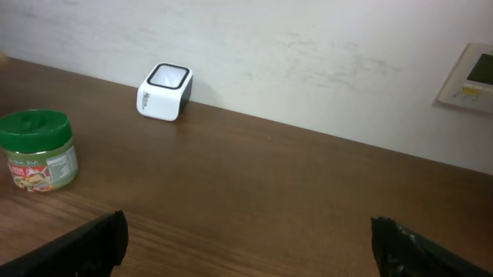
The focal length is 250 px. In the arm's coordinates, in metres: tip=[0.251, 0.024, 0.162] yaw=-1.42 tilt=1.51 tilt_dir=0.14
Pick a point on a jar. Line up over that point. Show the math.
Jar: at (36, 142)
Spot straight below the gripper: below the image
Gap right in the image ≈ -0.218 m
Gap up in the image ≈ 0.169 m
Image right, in the arm's axes = (cos(yaw), sin(yaw)) = (cos(-1.42), sin(-1.42)) = (0.150, -0.989)
Image up, in the arm's axes = (-sin(yaw), cos(yaw)) = (0.989, 0.150)
Move = gap right × image right + gap up × image up = -0.218 × (0.150, -0.989) + 0.169 × (0.989, 0.150) = (0.134, 0.241) m
New position = tip + move = (0.251, 0.024) + (0.134, 0.241) = (0.385, 0.265) m
Distance to move = √(0.134² + 0.241²) = 0.276 m
Lined up before moving (within 0.02 m)? 0.276 ≥ 0.02, so no
